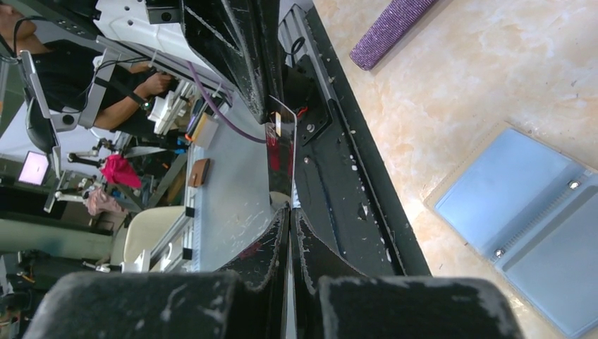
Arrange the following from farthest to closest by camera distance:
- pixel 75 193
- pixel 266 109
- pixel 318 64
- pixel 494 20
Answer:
pixel 75 193 > pixel 318 64 > pixel 494 20 > pixel 266 109

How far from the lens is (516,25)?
0.955 ft

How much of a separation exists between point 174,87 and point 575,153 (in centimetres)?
151.4

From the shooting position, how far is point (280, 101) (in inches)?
6.39

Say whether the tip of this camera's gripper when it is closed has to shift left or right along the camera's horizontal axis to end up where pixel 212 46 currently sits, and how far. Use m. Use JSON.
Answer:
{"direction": "left", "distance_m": 0.048}

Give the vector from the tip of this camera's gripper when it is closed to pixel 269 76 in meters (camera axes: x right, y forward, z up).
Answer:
(-0.011, 0.009, 0.070)

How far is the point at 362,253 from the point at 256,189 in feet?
0.941

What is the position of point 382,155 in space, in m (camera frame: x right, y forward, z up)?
(0.102, 0.375, 0.020)

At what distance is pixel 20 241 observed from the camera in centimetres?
318.0

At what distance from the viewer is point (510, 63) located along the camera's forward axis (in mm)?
285

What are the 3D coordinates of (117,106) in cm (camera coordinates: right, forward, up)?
(-81.8, 136.0, 29.4)

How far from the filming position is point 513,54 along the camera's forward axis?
285 millimetres

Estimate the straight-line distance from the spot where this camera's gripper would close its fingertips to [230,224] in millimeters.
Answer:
506

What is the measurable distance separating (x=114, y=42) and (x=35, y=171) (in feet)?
11.114

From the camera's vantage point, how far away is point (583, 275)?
200mm

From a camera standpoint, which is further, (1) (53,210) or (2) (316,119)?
(1) (53,210)

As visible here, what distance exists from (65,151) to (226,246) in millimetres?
2596

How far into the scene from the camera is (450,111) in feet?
1.049

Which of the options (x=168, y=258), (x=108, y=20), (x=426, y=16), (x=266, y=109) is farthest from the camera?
(x=168, y=258)

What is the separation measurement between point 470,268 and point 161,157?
3159mm

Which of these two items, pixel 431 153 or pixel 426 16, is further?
pixel 426 16

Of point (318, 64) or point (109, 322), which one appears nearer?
point (109, 322)

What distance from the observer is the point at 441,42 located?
0.354 metres

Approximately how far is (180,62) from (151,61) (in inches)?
2.63

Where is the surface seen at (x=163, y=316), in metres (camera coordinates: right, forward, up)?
(-0.013, 0.030, -0.014)

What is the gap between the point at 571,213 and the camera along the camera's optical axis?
0.213 m

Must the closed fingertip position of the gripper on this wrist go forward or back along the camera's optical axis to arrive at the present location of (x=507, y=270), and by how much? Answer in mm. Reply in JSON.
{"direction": "forward", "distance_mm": 84}
